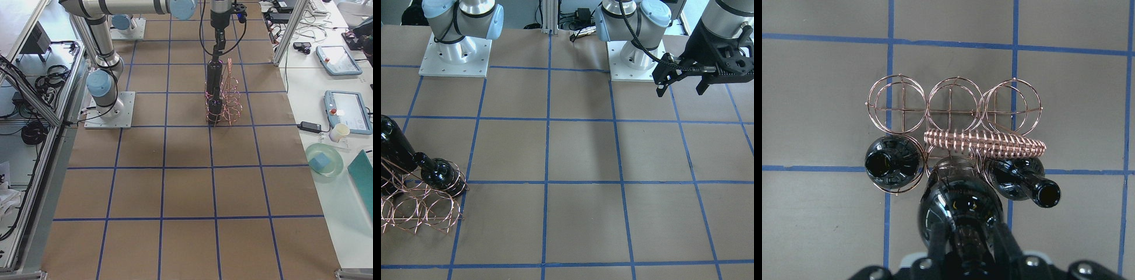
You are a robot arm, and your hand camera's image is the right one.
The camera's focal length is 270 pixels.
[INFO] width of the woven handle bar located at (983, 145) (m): 0.019
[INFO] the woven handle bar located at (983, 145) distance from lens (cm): 19.4
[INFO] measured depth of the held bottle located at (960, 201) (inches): 7.7
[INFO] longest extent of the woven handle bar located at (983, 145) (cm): 9.1
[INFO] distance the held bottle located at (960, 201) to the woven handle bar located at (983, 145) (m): 0.044
